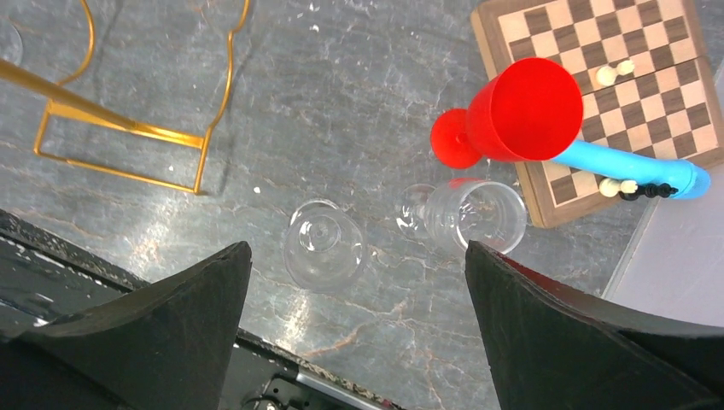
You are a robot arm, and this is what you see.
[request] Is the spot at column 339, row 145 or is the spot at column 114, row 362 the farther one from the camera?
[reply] spot at column 339, row 145
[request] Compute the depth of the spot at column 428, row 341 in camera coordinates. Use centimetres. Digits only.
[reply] 46.2
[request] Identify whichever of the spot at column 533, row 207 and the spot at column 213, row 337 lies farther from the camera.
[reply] spot at column 533, row 207
